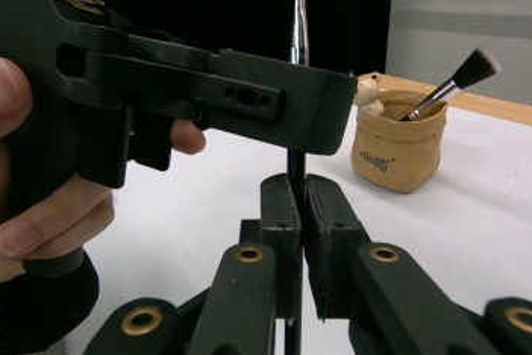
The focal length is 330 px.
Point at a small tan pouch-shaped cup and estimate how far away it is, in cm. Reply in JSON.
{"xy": [396, 146], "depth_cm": 29.1}
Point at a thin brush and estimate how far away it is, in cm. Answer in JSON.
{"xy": [481, 65], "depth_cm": 25.9}
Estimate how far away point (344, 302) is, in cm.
7.5
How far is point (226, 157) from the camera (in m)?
0.434
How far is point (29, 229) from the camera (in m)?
0.128
